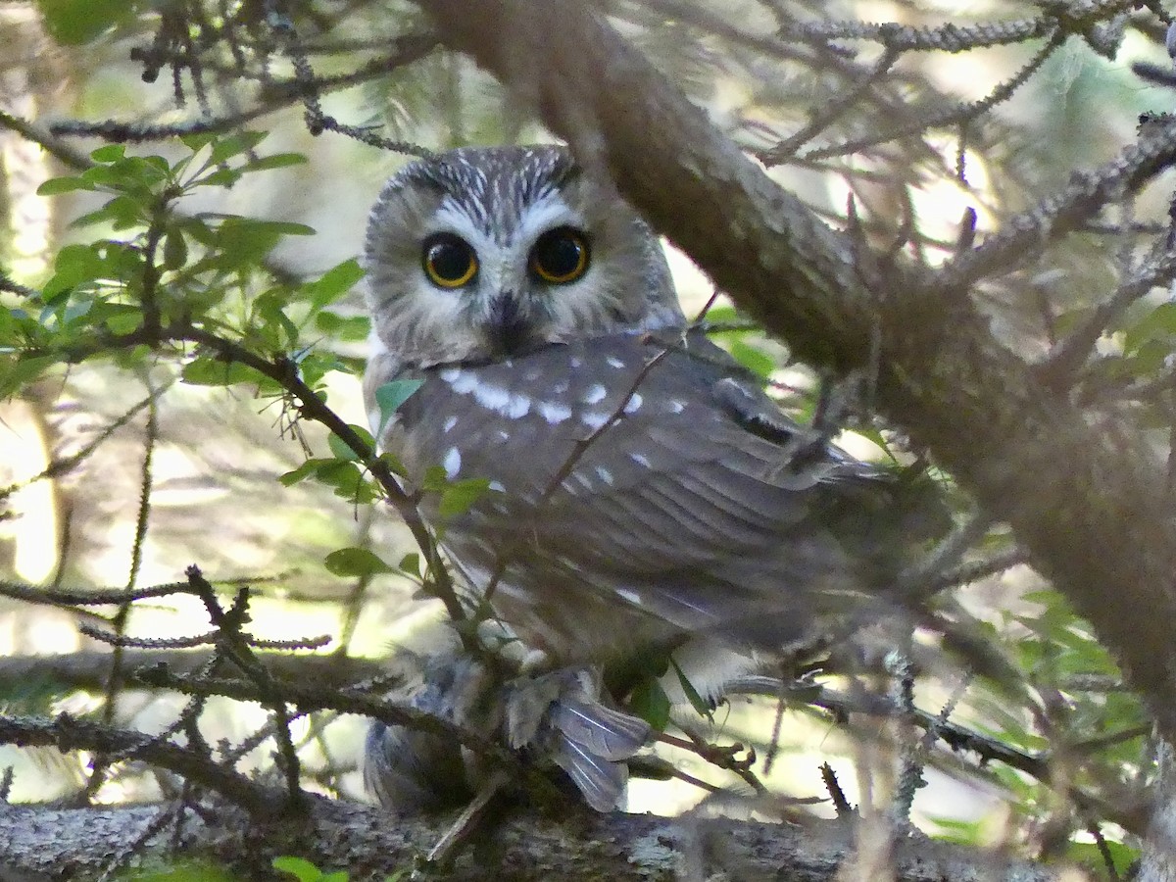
[request] Which is the more distant of the green leaf at [217, 372] and point [707, 397]?
[reply] point [707, 397]
[request] Which is the more distant of point [661, 161] and the northern saw-whet owl?
[reply] the northern saw-whet owl
[request] Tell me the distance between the camera and point [365, 35]. (Unit: meters)
[reply] 0.377 meters
[request] How much distance lies between point [1158, 656] and the northern saw-whet owl at [590, 453], point to point in meters?
[reply] 0.146 meters
